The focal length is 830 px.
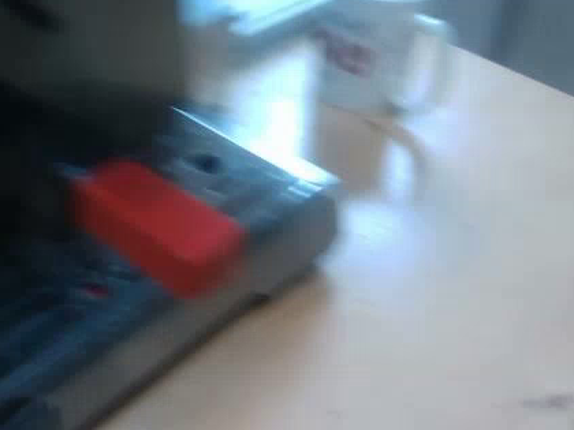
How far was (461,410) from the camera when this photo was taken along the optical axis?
0.423m

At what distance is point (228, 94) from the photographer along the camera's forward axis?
64.6cm

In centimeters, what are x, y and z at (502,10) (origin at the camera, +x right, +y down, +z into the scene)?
(36.9, -35.0, 143.2)

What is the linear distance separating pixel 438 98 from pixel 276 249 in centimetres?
27.3

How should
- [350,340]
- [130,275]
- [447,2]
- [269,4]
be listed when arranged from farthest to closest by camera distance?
[447,2] > [269,4] > [350,340] > [130,275]

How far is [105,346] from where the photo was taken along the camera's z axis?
373mm

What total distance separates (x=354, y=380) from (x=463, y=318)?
0.276ft

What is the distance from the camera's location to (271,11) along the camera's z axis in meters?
0.706

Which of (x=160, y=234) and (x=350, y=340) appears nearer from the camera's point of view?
(x=160, y=234)

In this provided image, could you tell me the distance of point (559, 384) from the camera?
17.41 inches

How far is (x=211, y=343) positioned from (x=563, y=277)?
225mm

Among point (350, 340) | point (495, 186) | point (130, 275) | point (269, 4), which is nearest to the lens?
point (130, 275)

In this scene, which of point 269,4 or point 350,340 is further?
point 269,4

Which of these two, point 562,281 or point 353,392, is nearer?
point 353,392

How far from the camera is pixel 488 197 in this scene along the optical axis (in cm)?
57.2

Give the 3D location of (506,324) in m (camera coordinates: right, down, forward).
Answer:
(0.127, 0.063, 0.475)

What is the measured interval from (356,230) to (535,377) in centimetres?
14.9

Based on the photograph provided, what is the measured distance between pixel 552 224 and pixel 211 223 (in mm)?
382

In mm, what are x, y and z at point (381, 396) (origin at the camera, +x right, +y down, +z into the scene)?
(49, 95, 426)

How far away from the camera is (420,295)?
48.8 centimetres

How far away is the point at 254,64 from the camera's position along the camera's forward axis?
2.249 feet

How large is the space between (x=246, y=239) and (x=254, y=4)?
0.332 meters

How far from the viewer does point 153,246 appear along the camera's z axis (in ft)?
0.727
